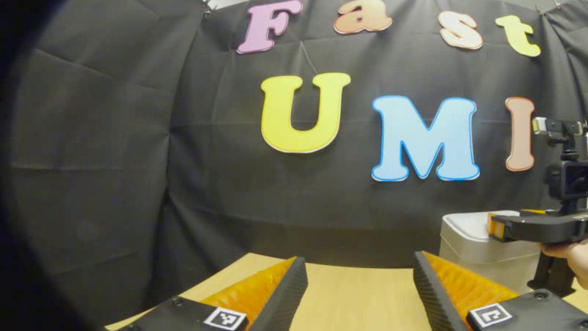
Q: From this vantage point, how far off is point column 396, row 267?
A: approx. 0.725 metres
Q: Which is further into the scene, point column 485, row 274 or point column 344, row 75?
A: point column 344, row 75
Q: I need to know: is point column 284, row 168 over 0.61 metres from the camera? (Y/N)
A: Y
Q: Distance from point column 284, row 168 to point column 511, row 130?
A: approx. 0.899 metres
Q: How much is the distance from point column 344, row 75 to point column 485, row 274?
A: approx. 0.838 metres
